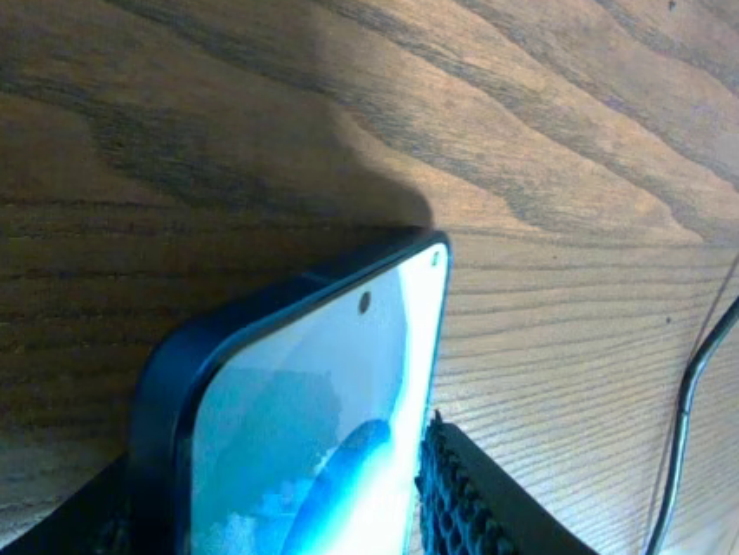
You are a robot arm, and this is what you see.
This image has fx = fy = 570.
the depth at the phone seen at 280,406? 7.6cm
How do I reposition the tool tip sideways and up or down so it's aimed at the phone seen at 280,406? 0.3cm to the left / 2.0cm up
